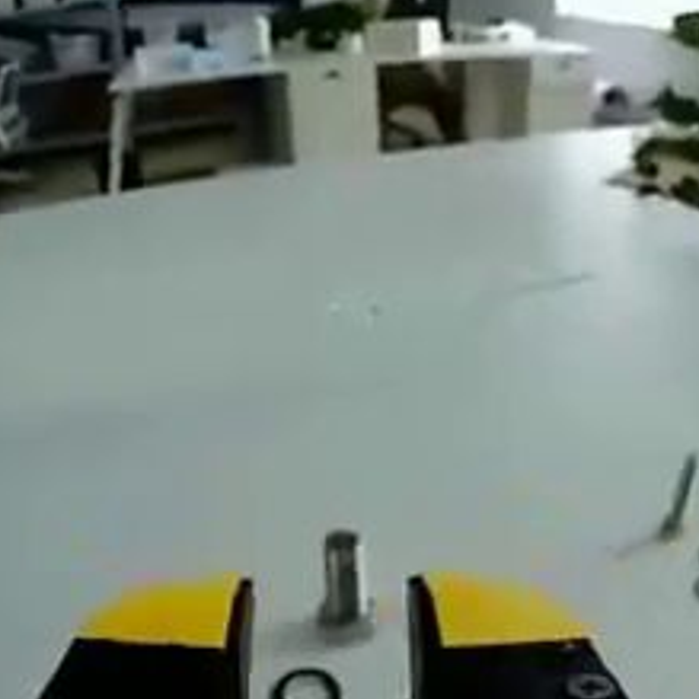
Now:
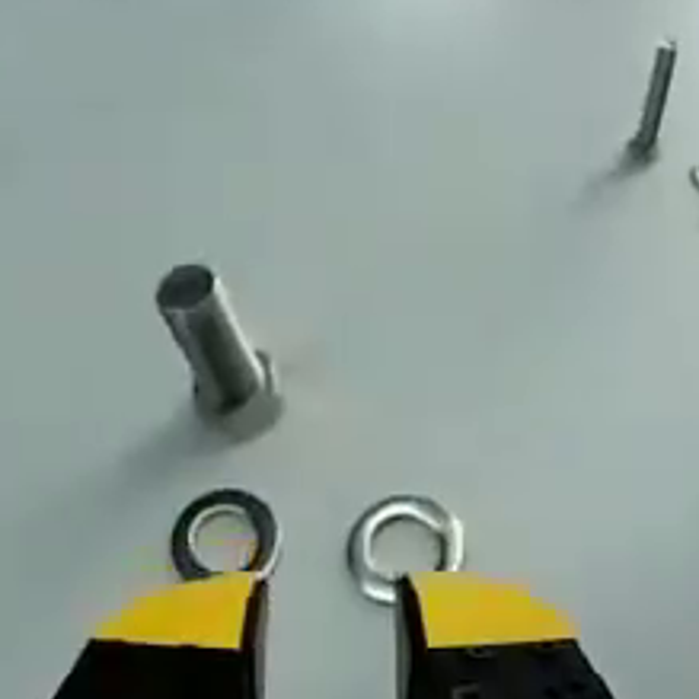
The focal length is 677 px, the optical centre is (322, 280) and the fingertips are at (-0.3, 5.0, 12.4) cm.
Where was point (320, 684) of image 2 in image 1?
out of view
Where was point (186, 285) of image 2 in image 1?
[344, 538]
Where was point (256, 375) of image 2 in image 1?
[362, 610]
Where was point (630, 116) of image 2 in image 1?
[666, 502]
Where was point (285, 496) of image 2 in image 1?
[355, 684]
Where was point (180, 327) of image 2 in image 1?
[331, 563]
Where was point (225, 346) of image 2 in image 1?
[352, 584]
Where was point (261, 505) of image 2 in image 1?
[337, 685]
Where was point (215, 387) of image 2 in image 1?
[337, 607]
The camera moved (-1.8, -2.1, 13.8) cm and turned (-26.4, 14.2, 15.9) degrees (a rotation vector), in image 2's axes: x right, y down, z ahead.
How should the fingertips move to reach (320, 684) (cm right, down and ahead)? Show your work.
Match in image 1: out of view, so can't triangulate
Estimated depth ≈ 17.2 cm
Right of the camera ≈ -0.1 cm
Down from the camera ≈ 11.8 cm
From the fingertips = (right, down, depth) − fingertips = (-0.1, 11.8, 17.2) − (-0.3, 5.0, 12.4) = (0.2, 6.8, 4.8) cm
Would the fingertips close on that exact spot? no
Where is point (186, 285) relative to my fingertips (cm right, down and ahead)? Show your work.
Match in image 1: (344, 538)
Lens distortion: too large to triangulate
Estimated depth ≈ 18.3 cm
Right of the camera = (x − centre x) × depth ÷ focal length = (186 − 322) × 18.3 ÷ 677 = -3.7 cm
Down from the camera = (y − centre y) × depth ÷ focal length = (285 − 280) × 18.3 ÷ 677 = 0.1 cm
From the fingertips = (right, down, depth) − fingertips = (-3.7, 0.1, 18.3) − (-0.3, 5.0, 12.4) = (-3.4, -4.9, 5.9) cm
Would the fingertips close on that exact spot? no
